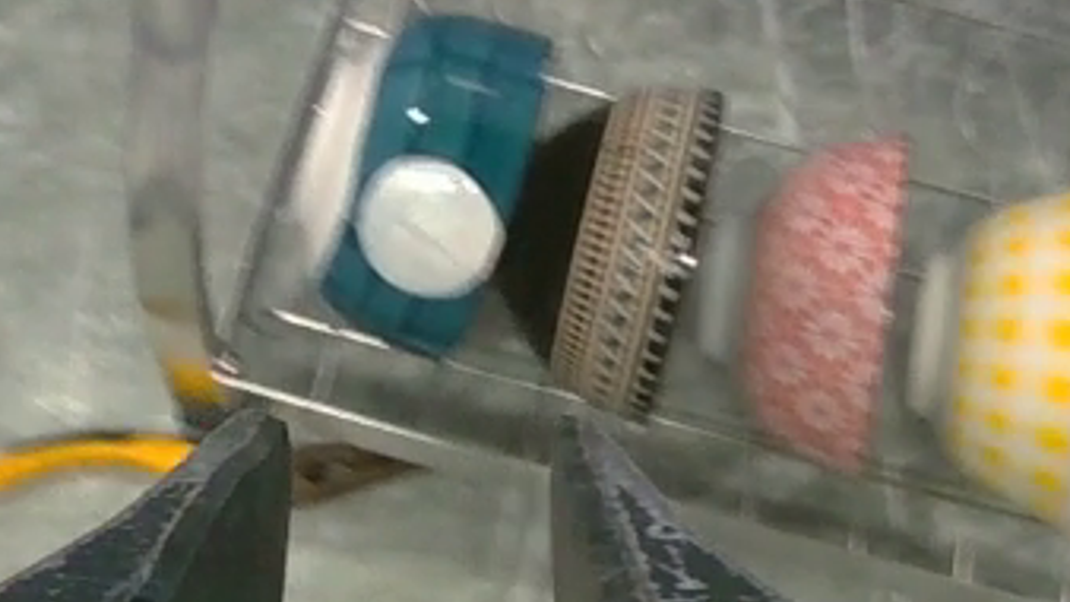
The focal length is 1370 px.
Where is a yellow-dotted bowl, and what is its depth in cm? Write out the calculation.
Location: (1014, 350)
Endpoints: (994, 494), (1033, 202)
Size in the image = sqrt((1033 - 994)**2 + (494 - 202)**2) = 295 px
True size ~ 9.3 cm
Distance = focal length * true size / size in the image = 1370 * 9.3 / 295 = 43.2 cm
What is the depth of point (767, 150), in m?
0.581
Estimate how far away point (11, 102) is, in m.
0.559
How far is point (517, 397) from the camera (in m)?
0.527
